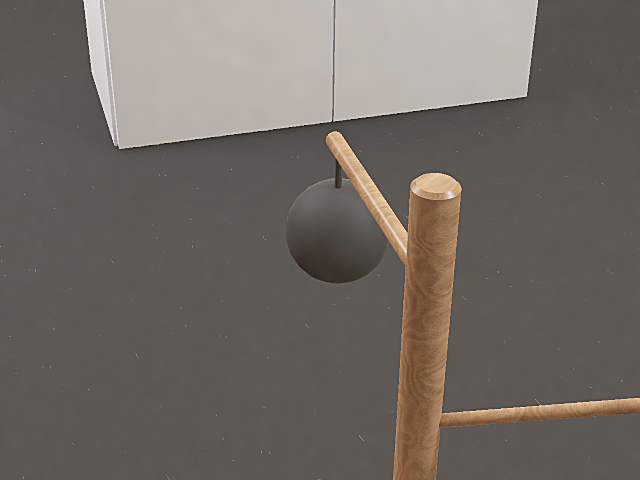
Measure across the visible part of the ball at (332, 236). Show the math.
Real size ≈ 5.3 cm
Edges: (303, 191), (359, 278)
Size in pixels = sqrt((359 - 303)^2 + (278 - 191)^2) = 103 px
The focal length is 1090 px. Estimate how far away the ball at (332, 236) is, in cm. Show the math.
Depth = focal length * real size / size in pixels = 1090 * 5.3 / 103 = 56.1 cm
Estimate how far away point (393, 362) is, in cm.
92.4
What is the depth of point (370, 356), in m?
0.930
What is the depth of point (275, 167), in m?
1.211
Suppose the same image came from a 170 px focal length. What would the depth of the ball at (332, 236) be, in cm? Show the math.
Depth = focal length * real size / size in pixels = 170 * 5.3 / 103 = 8.7 cm
